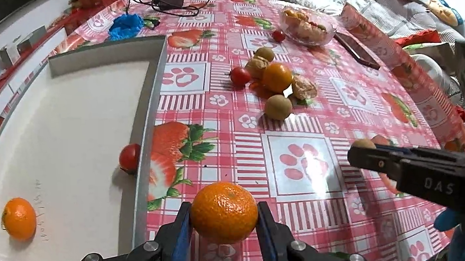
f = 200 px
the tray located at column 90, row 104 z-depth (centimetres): 19.4
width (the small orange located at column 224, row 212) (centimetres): 3.5
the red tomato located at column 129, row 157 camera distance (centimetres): 13.8
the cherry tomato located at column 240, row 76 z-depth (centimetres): 21.4
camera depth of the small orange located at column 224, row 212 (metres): 0.097
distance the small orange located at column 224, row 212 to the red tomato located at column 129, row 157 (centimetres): 8.5
